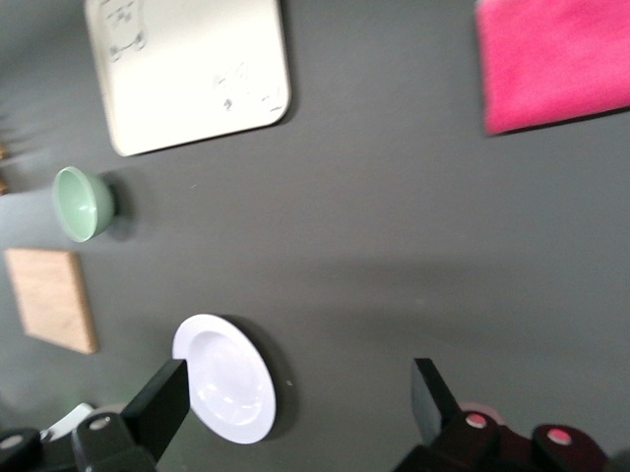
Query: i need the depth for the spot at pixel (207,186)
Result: 57.6 centimeters
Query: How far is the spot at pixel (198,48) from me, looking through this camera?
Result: 52.8 centimeters
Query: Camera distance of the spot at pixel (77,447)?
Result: 9.8 centimeters
